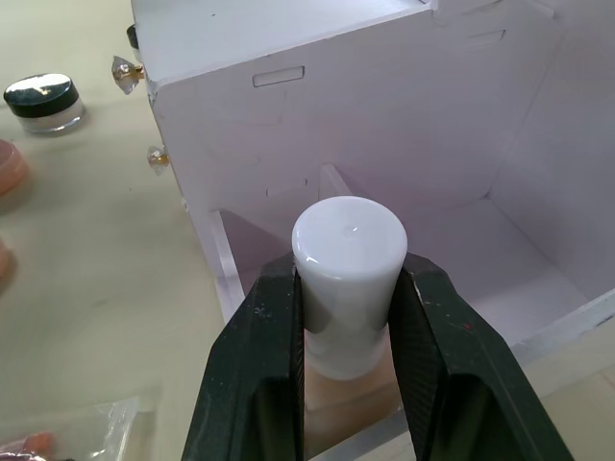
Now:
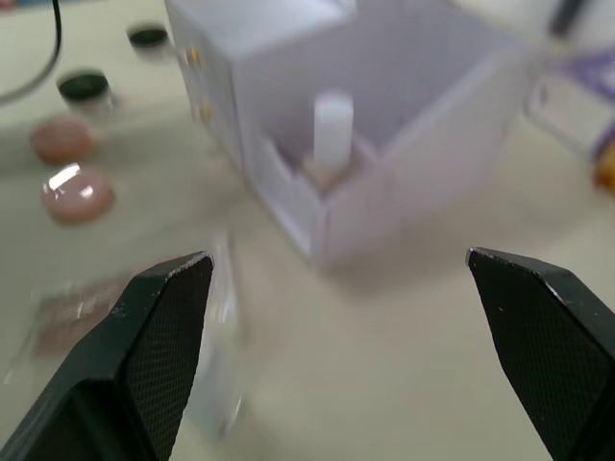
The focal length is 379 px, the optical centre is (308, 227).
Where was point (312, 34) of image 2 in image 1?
[343, 49]
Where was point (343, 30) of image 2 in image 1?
[411, 46]
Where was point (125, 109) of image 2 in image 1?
[92, 126]
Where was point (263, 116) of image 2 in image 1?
[236, 194]
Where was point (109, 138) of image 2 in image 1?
[50, 170]
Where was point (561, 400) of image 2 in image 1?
on the gripper
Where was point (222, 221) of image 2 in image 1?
[149, 359]
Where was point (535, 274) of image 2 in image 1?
on the gripper
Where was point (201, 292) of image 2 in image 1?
on the gripper
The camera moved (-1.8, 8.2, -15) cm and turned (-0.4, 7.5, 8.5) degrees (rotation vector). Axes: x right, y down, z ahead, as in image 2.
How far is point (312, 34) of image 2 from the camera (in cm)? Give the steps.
Match in image 1: (343, 49)
Lens distortion: small
With the camera's turn undone = (343, 49) rotated by (0.4, -7.5, -8.5) degrees = (266, 46)
Disparity in x = 266 - 312 = -46 px
Pixels from centre = 266 - 308 = -42 px
Depth = (focal length * move right - pixels from centre * move ahead) / disparity = (379 * (-1.8) - (-42) * (-15)) / (-46) = (-682.2 - 630) / (-46) = -1312.2 / (-46) = 28.5 cm
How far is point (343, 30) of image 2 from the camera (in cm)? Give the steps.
Match in image 1: (411, 46)
Lens distortion: small
With the camera's turn undone = (411, 46) rotated by (0.4, -7.5, -8.5) degrees = (332, 37)
Disparity in x = 332 - 343 = -11 px
Pixels from centre = 332 - 308 = 24 px
Depth = (focal length * move right - pixels from centre * move ahead) / disparity = (379 * (-1.8) - 24 * (-15)) / (-11) = (-682.2 - (-360)) / (-11) = -322.2 / (-11) = 29.3 cm
